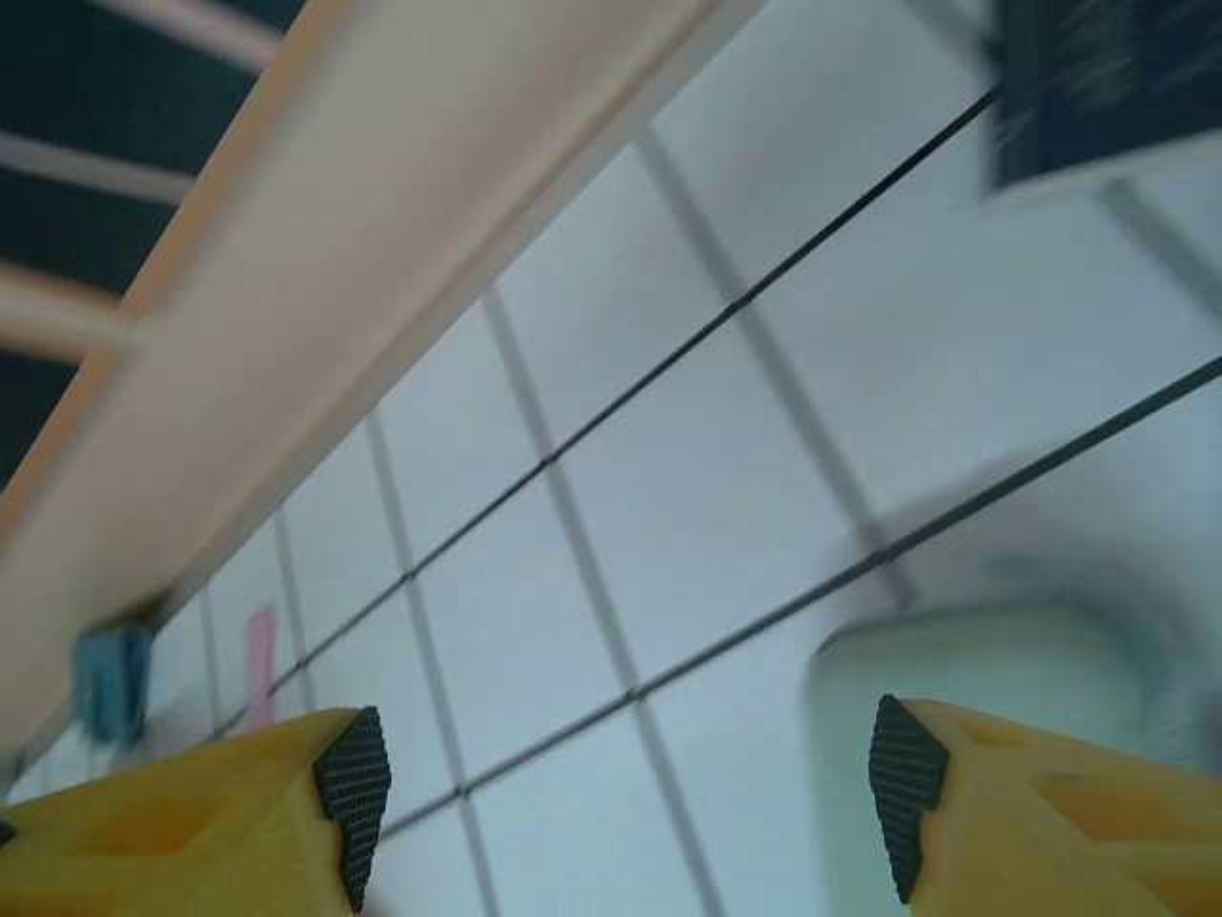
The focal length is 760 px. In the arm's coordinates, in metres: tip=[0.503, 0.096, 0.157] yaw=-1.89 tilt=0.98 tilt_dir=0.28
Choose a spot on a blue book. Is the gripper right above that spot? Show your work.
Blue book: pixel (1110, 81)
Spot straight below the gripper: (973, 709)
Error right in the image ≈ 0.060 m
Error up in the image ≈ 0.153 m
Image right, in the arm's axes = (cos(yaw), sin(yaw)) = (cos(-1.89), sin(-1.89)) = (-0.314, -0.949)
Image up, in the arm's axes = (-sin(yaw), cos(yaw)) = (0.949, -0.314)
Move = error right * image right + error up * image up = 0.060 * (-0.314, -0.949) + 0.153 * (0.949, -0.314) = (0.126, -0.105) m
Goal = tip + move = (0.503, 0.096) + (0.126, -0.105) = (0.629, -0.009) m
Distance to move = sqrt(0.126^2 + (-0.105)^2) = 0.164 m
Lined up (within 0.02 m)? 0.164 >= 0.02, so no
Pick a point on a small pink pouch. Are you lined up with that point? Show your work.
Small pink pouch: pixel (260, 625)
Spot straight below the gripper: (973, 709)
Error right in the image ≈ -0.383 m
Error up in the image ≈ 0.045 m
Image right, in the arm's axes = (cos(yaw), sin(yaw)) = (cos(-1.89), sin(-1.89)) = (-0.314, -0.949)
Image up, in the arm's axes = (-sin(yaw), cos(yaw)) = (0.949, -0.314)
Move = error right * image right + error up * image up = -0.383 * (-0.314, -0.949) + 0.045 * (0.949, -0.314) = (0.163, 0.349) m
Goal = tip + move = (0.503, 0.096) + (0.163, 0.349) = (0.666, 0.445) m
Distance to move = sqrt(0.163^2 + 0.349^2) = 0.385 m
Lined up (within 0.02 m)? 0.385 >= 0.02, so no
